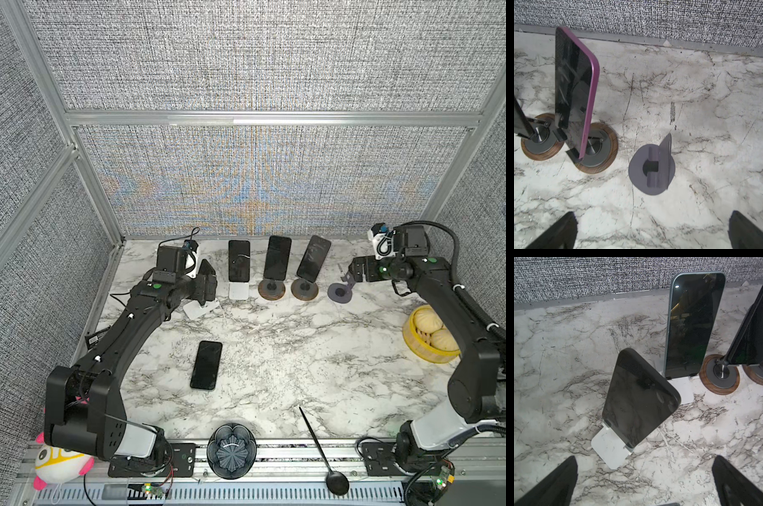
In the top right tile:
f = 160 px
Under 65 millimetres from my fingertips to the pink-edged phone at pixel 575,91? No.
